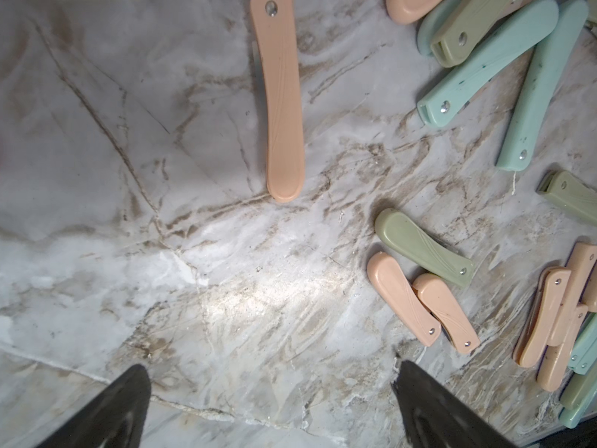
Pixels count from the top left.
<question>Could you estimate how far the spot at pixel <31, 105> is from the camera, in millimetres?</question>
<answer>It's 107 mm away.</answer>
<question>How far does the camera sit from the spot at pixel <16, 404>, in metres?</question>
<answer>Estimated at 0.136 m.</answer>
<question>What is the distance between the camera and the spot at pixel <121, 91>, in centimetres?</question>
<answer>About 11.8 cm from the camera.</answer>
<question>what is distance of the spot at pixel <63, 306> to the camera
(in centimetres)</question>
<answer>I'd estimate 13.1 cm.</answer>
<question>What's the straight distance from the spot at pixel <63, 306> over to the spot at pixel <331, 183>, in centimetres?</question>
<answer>17.5 cm</answer>
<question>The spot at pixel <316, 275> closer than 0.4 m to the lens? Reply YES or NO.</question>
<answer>YES.</answer>
